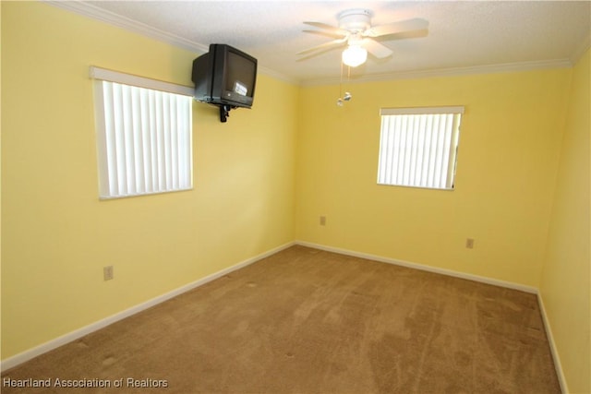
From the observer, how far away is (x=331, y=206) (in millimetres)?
4570

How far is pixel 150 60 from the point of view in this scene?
103 inches

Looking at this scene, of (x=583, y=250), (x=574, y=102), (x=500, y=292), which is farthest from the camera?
(x=500, y=292)

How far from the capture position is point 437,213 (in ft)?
12.6

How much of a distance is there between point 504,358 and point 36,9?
12.6 feet

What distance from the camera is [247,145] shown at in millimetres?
3723

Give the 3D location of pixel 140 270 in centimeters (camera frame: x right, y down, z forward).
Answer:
(-133, 64, 276)

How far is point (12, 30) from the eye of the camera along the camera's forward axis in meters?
1.87

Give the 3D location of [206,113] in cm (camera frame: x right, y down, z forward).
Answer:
(-88, -82, 316)

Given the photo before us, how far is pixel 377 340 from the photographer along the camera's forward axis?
8.05ft

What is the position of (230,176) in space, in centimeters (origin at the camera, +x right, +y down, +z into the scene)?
(-72, -23, 357)

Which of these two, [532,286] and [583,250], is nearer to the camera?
[583,250]

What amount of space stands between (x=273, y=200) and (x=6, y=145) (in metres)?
2.86

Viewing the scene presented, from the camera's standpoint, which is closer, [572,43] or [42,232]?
[42,232]

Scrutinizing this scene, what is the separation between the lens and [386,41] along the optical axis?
2732 millimetres

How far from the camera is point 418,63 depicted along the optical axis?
3.35 meters

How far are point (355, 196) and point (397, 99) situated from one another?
52.6 inches

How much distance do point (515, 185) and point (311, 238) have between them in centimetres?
263

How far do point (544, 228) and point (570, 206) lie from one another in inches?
36.2

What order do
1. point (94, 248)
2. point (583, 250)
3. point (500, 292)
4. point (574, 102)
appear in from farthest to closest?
point (500, 292)
point (574, 102)
point (94, 248)
point (583, 250)

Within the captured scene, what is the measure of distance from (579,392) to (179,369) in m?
2.29

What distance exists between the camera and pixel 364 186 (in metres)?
4.27
